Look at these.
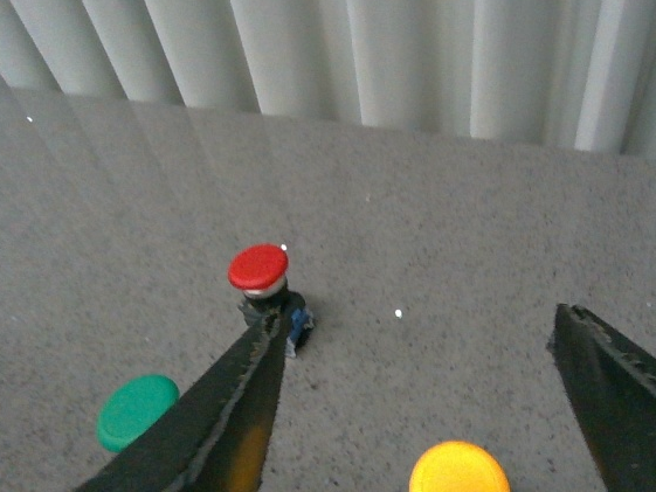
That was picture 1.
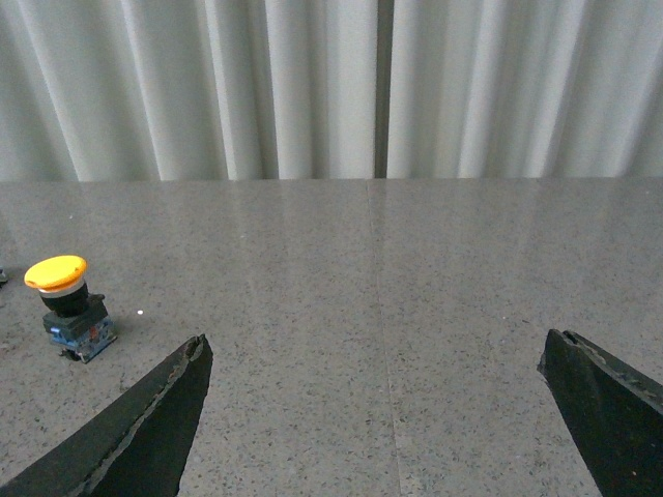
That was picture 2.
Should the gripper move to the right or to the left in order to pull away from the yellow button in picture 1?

left

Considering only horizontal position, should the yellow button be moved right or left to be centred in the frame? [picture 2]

right

